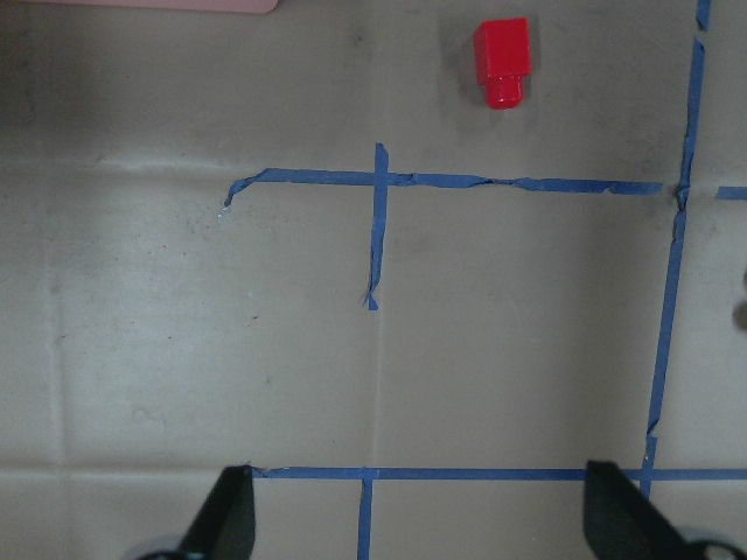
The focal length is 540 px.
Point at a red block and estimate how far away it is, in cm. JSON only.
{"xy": [503, 62], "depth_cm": 37.3}
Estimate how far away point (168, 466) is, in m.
0.444
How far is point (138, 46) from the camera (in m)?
0.388
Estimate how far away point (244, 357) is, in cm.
43.1
